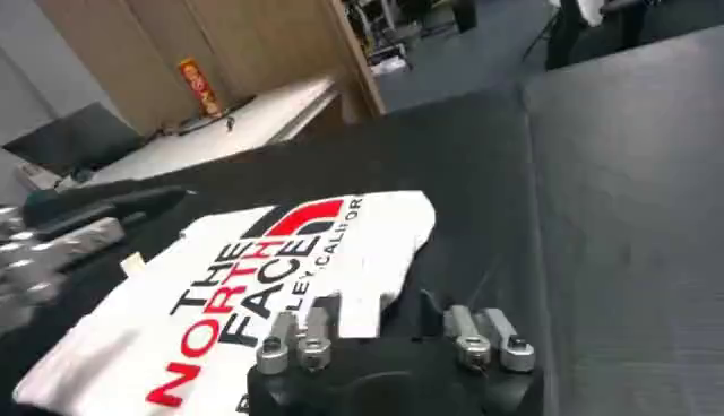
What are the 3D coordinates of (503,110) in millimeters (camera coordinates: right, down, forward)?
(164, -120, 431)

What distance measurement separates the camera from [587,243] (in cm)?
22.8

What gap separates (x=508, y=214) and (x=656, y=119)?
15.4cm

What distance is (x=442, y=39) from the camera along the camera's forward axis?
4.947m

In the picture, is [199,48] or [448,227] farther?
[199,48]

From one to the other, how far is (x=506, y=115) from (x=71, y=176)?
1621mm

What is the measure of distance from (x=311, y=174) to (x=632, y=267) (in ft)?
1.266

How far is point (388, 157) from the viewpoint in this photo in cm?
45.1

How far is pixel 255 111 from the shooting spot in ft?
3.802

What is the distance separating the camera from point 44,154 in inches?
54.39

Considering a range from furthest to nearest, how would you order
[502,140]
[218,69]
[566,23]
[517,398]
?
1. [218,69]
2. [566,23]
3. [502,140]
4. [517,398]

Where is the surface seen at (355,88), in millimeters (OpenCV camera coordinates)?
(-29, -405, 1207)

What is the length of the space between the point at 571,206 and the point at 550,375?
13.3cm

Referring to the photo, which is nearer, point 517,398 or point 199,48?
point 517,398

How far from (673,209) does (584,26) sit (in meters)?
1.294

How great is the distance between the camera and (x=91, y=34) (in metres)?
1.700

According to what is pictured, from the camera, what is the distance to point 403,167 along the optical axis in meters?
0.412

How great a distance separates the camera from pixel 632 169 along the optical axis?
0.264m

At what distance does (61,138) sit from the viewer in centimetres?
136.9

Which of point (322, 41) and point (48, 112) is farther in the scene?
point (48, 112)

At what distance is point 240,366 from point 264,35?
1.459m

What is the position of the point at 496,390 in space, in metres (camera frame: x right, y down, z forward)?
(0.042, 0.057, 0.117)

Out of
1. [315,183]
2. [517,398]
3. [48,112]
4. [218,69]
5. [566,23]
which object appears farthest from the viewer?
[48,112]
